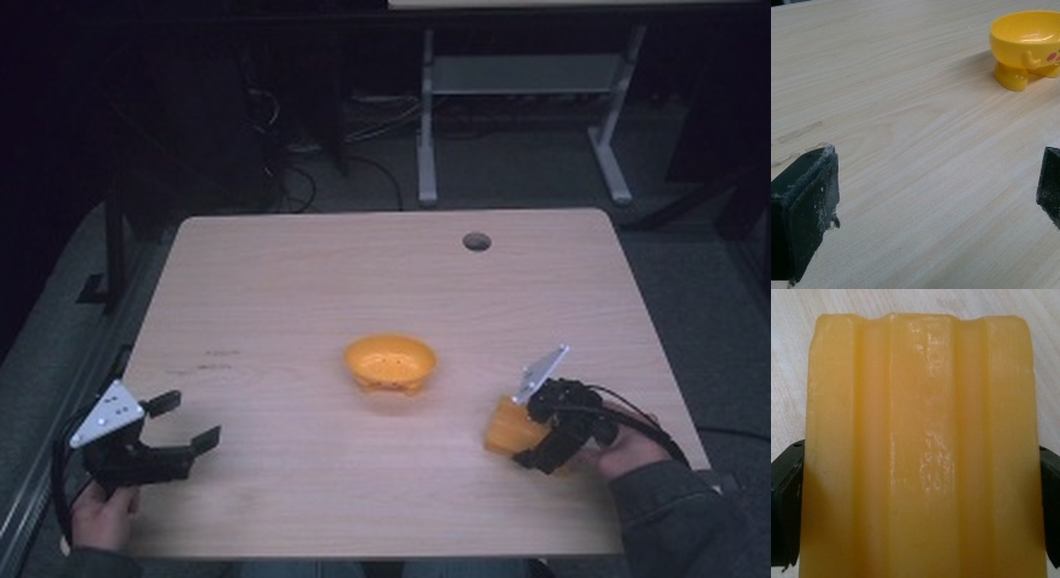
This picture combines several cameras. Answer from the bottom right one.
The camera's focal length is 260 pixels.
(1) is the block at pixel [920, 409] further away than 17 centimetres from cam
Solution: no
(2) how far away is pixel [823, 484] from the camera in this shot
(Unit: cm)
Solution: approximately 6.9 centimetres
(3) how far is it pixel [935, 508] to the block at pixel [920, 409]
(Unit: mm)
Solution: approximately 26 millimetres
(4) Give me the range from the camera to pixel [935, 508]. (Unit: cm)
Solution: approximately 6.8 centimetres
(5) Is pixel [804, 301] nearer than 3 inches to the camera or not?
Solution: no
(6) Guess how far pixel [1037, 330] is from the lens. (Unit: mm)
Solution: approximately 119 millimetres
